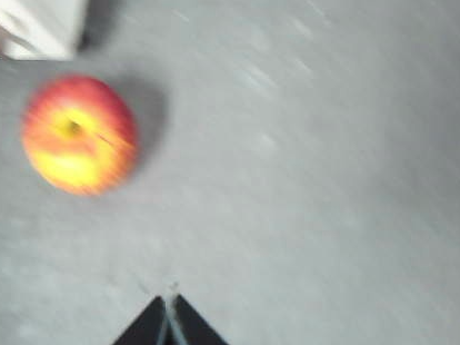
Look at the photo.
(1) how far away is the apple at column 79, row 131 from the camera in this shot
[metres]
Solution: 0.312 metres
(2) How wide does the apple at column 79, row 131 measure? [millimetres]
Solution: 70 millimetres
